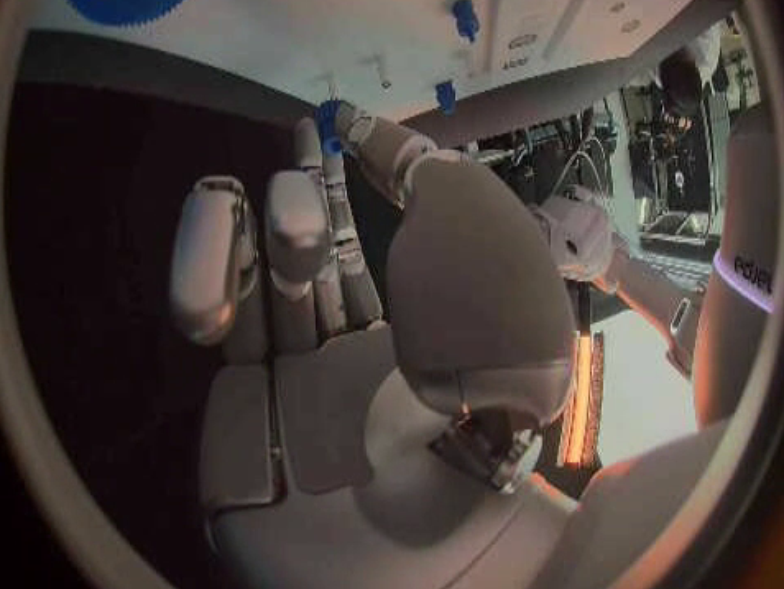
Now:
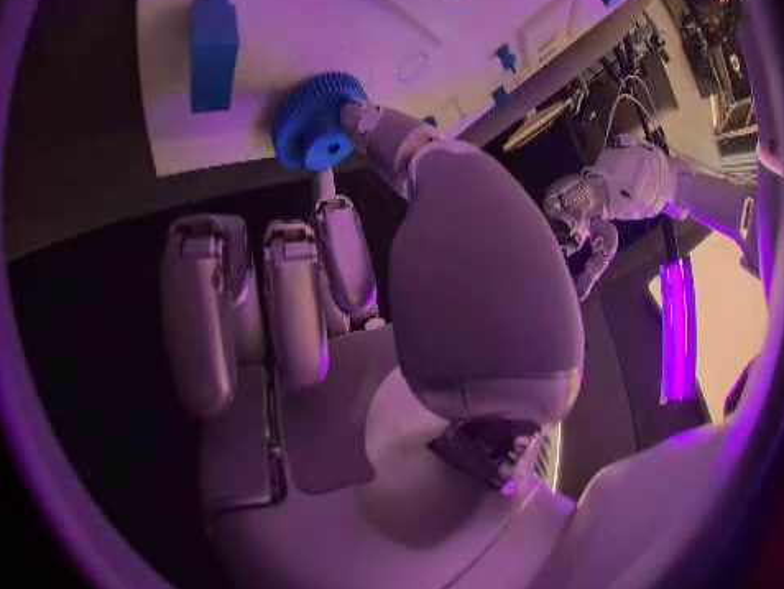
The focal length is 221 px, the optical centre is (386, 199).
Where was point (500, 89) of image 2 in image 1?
[447, 84]
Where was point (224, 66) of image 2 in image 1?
moved
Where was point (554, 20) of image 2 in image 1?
[543, 3]
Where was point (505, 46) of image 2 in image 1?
[468, 2]
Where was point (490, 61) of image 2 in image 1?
[442, 19]
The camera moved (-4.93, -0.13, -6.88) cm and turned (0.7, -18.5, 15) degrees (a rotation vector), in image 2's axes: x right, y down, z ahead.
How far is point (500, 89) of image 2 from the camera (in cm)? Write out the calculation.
Match in image 1: (447, 84)
Lens distortion: too large to triangulate
Depth by eye ~ 25.3 cm
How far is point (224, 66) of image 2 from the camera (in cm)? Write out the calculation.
Match in image 1: it moved, so can't triangulate
Depth by eye ~ 4.5 cm
